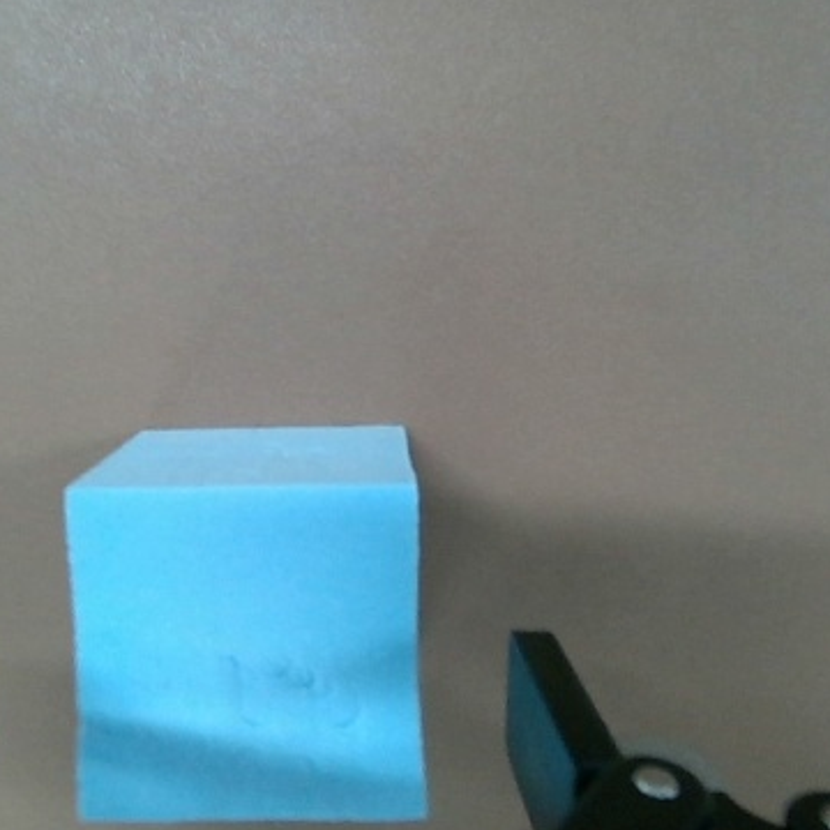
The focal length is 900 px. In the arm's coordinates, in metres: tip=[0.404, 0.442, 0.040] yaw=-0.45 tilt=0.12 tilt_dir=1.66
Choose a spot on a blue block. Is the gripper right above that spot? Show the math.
Blue block: pixel (250, 653)
Spot straight below the gripper: (253, 648)
Offset right in the image ~ 0.001 m
Offset up in the image ~ 0.006 m
Image right, in the arm's axes = (cos(yaw), sin(yaw)) = (cos(-0.45), sin(-0.45)) = (0.900, -0.435)
Image up, in the arm's axes = (-sin(yaw), cos(yaw)) = (0.435, 0.900)
Move = offset right * image right + offset up * image up = 0.001 * (0.900, -0.435) + 0.006 * (0.435, 0.900) = (0.004, 0.005) m
New position = tip + move = (0.404, 0.442) + (0.004, 0.005) = (0.408, 0.447) m
Distance to move = sqrt(0.004**2 + 0.005**2) = 0.006 m
Lined up (within 0.02 m)? 0.006 < 0.02, so yes
